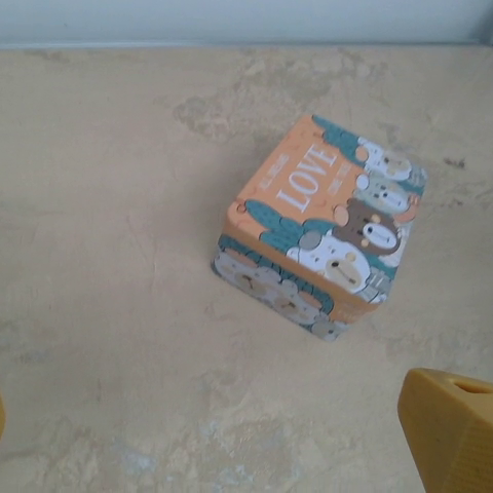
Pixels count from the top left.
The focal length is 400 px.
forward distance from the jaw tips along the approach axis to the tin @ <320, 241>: 19.7 centimeters
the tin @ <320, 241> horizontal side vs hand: Right
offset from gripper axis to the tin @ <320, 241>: Right by 9.2 centimeters / down by 5.6 centimeters
